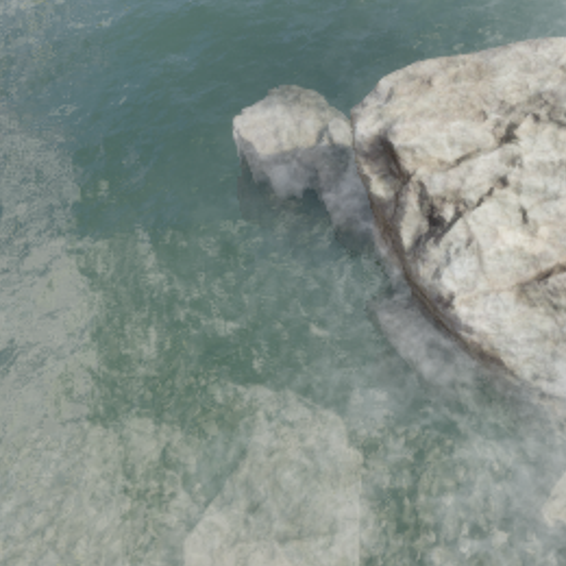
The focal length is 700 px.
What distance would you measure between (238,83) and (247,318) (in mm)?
5000

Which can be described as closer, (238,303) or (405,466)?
(405,466)

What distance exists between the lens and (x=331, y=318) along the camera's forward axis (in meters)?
10.4

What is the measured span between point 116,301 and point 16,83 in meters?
5.36

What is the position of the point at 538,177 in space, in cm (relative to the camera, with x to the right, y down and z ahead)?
(285, -118, 729)

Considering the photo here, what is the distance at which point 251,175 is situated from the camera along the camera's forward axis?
37.0 ft

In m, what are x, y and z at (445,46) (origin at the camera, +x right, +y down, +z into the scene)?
(3.12, -4.51, 12.75)

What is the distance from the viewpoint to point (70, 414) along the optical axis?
35.8ft

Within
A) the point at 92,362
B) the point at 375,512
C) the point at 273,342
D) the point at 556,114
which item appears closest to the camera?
the point at 556,114

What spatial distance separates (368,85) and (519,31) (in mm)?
3112

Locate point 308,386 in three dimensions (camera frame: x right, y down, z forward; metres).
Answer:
(0.44, 1.44, 10.04)

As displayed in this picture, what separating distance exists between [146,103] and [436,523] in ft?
30.3

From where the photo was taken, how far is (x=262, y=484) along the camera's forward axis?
9.38 m

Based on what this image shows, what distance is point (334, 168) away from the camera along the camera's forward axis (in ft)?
33.8

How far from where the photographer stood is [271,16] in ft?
46.7

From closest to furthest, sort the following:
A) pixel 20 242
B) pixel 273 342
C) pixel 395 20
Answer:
pixel 273 342 < pixel 20 242 < pixel 395 20

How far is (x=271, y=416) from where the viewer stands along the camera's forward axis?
999 centimetres

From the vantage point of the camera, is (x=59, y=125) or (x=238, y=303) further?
(x=59, y=125)

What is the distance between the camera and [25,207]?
13018mm

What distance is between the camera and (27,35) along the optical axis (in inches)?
588

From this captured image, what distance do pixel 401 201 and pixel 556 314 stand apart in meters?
2.18

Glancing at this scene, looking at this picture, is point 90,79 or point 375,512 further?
point 90,79

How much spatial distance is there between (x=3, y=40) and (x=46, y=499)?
9.17m
